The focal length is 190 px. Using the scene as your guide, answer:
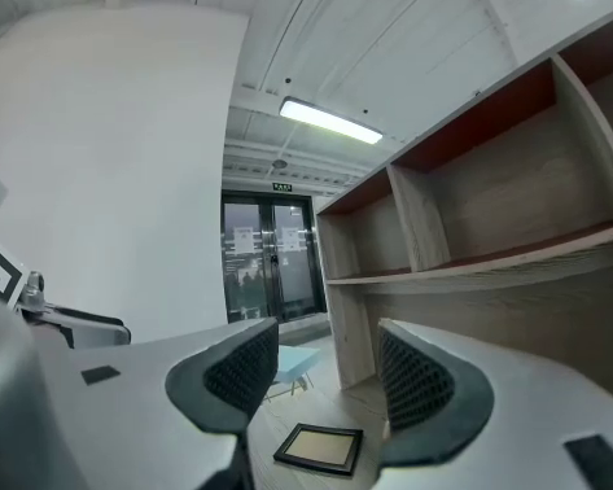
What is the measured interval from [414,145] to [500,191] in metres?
0.186

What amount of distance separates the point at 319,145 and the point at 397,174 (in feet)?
8.697

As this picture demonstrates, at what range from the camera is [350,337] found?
566 mm

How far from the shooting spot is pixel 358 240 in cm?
62.1

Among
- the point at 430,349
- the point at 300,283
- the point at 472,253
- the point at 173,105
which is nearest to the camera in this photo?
the point at 430,349

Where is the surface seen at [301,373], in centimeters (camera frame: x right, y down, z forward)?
(-3.1, 55.5, 77.6)

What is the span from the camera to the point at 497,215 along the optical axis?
0.836ft

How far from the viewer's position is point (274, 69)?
1395 mm

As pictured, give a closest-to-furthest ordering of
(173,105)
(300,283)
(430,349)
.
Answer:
(430,349), (173,105), (300,283)

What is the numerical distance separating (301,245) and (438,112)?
10.543 ft

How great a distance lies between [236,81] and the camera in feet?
4.829

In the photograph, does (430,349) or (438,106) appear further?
(438,106)

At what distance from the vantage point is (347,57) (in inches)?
50.93

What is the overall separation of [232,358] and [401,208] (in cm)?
32.3

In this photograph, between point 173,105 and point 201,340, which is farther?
point 173,105

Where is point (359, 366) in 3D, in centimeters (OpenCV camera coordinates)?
(15.8, 38.6, 55.9)

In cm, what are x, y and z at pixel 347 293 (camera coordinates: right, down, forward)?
(12.6, 15.2, 59.2)

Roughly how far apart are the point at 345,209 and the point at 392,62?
1.933 metres

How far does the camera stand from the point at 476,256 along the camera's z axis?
29.6 centimetres

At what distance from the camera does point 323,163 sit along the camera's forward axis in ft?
9.663

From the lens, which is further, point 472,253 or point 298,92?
point 298,92

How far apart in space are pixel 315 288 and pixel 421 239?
3.583 m

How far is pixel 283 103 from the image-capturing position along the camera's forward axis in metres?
1.395
